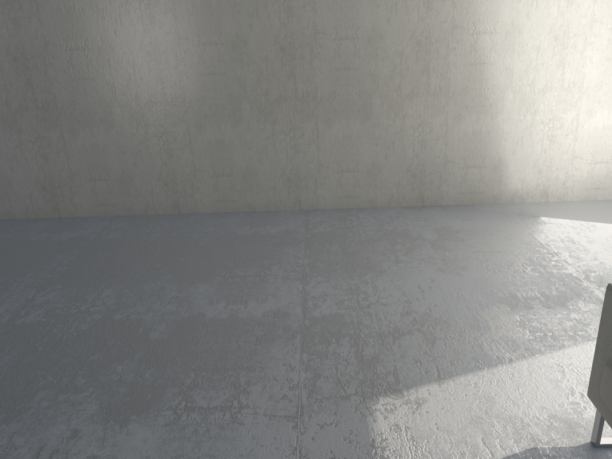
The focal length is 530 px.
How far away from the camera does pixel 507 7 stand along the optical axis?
380cm

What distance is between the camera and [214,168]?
4242 mm

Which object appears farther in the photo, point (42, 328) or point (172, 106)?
point (172, 106)

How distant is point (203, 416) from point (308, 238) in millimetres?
1880

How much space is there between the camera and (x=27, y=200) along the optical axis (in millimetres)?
4353

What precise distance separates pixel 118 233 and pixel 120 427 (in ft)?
7.31

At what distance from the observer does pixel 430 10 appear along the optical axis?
150 inches

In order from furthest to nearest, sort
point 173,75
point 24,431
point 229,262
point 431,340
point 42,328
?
1. point 173,75
2. point 229,262
3. point 42,328
4. point 431,340
5. point 24,431

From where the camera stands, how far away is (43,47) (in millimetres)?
3931

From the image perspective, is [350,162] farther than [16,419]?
Yes

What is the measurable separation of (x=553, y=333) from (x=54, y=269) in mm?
2935

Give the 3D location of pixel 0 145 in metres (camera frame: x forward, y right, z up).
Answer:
(4.19, -2.42, 0.66)

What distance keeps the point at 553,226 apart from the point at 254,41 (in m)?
2.55

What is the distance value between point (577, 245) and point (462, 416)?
196 cm

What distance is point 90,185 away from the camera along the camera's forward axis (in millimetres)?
4301

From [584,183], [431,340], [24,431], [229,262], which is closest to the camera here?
[24,431]

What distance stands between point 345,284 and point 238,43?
79.5 inches

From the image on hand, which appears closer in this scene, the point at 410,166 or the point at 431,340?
the point at 431,340

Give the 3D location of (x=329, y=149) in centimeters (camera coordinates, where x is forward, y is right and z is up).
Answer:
(418, 18, 63)

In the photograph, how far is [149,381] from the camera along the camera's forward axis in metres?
2.27

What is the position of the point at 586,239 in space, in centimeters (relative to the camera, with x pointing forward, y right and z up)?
(353, 187, -7)

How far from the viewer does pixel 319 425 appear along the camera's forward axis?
197 cm

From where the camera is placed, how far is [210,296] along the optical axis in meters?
2.98
